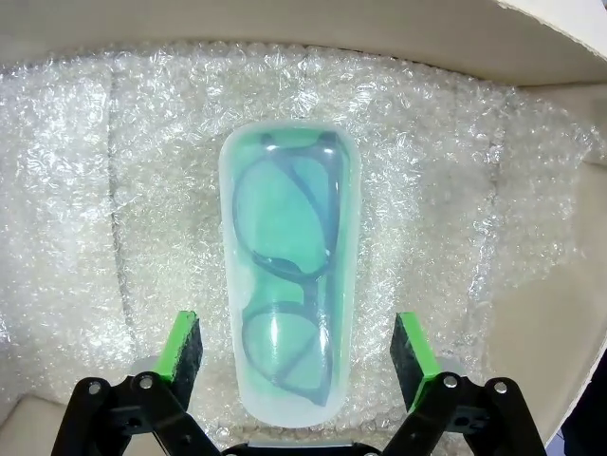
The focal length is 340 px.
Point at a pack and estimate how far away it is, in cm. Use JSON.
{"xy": [286, 304], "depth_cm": 16.0}
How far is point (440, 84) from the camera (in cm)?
15.8
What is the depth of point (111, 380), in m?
0.195
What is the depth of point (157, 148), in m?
0.157
